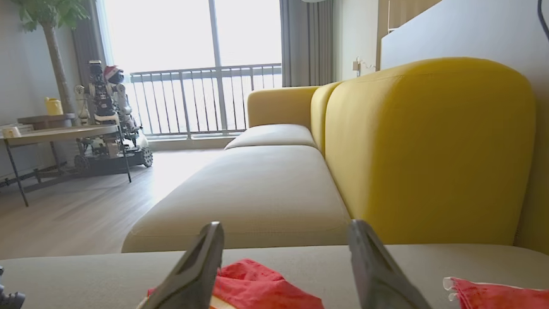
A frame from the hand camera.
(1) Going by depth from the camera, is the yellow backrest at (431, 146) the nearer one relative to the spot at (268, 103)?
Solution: yes
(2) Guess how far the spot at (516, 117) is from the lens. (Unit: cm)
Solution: about 56.6 centimetres
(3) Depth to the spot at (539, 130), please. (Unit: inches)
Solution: about 22.3 inches
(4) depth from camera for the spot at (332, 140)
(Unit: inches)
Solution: about 51.2 inches
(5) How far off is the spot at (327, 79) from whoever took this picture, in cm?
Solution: about 376.8 centimetres
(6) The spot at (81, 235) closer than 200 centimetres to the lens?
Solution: yes
